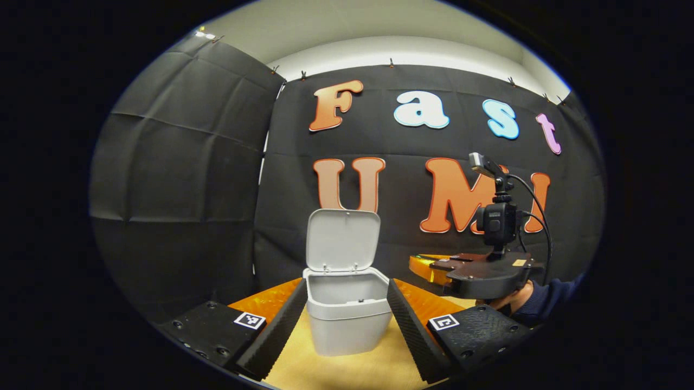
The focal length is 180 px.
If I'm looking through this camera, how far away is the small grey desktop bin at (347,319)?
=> 29.8 centimeters
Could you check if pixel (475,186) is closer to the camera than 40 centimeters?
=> No
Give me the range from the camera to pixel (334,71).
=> 86.4 centimeters
